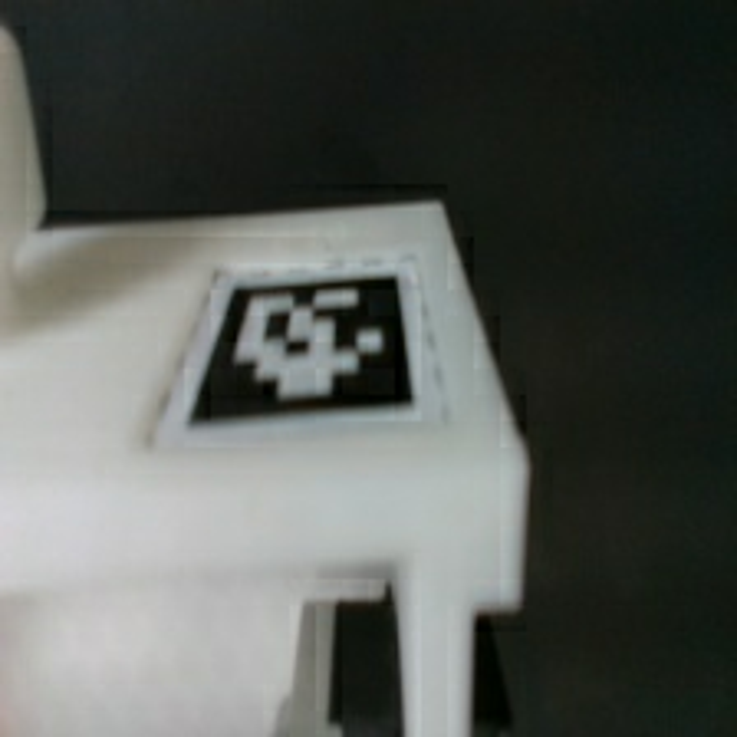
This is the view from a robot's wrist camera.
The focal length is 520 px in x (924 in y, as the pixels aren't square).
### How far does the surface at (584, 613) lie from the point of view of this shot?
15.9 cm.

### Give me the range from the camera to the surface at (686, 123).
12.4 cm.

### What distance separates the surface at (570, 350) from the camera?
13.9 cm.

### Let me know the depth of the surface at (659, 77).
12.2 cm.

